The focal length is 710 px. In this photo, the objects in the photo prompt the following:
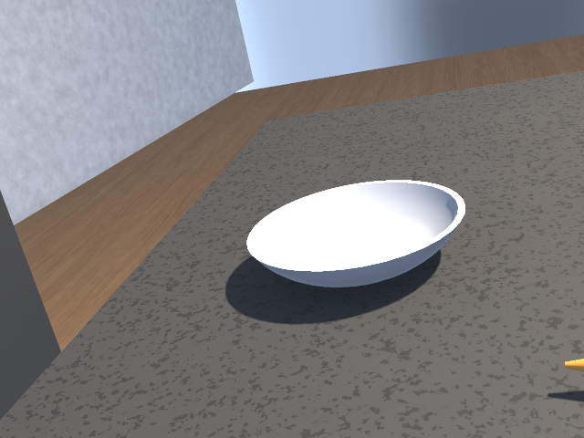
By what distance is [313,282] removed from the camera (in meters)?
0.28

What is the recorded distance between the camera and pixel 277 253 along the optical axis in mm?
316

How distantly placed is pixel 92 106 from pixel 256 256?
3.62 m

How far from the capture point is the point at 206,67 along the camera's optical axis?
15.670 feet

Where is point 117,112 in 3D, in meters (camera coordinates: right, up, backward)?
(-0.953, 0.580, -3.888)

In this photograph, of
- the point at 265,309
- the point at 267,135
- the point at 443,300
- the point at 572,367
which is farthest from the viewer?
the point at 267,135

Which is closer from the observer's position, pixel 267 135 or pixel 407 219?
pixel 407 219

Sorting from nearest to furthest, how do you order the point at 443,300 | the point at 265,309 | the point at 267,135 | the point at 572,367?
the point at 572,367, the point at 443,300, the point at 265,309, the point at 267,135

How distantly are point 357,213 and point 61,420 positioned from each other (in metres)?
0.16

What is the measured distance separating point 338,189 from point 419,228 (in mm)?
48

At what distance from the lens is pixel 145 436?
22.7cm

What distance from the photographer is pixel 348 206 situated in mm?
344

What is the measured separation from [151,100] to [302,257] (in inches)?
157.98

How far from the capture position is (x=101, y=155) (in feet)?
12.32

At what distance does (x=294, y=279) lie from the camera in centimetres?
28.2

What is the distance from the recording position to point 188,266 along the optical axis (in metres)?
0.35

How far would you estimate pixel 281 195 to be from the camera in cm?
41.7

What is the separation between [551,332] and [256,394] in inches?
3.89

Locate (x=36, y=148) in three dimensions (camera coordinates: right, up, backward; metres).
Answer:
(-1.193, 0.331, -3.334)

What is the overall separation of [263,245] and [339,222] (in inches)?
1.83

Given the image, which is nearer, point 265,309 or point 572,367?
point 572,367

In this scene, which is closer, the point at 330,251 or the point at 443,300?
the point at 443,300

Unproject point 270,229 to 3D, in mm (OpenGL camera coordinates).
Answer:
(-10, -5, -326)
